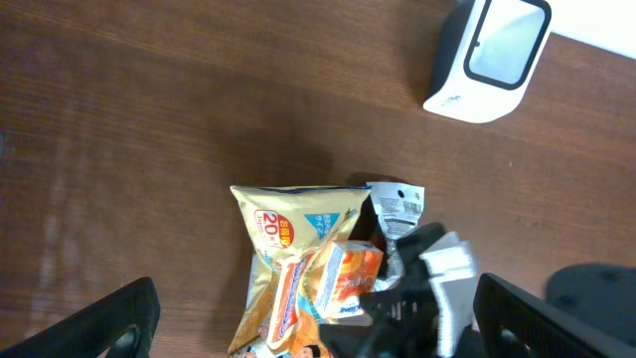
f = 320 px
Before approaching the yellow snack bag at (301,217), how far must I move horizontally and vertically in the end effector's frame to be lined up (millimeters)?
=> left by 15 mm, down by 83 mm
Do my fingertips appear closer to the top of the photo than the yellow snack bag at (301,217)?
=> no
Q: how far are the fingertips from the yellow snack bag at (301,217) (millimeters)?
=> around 191 mm
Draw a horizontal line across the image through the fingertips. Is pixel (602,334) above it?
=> no
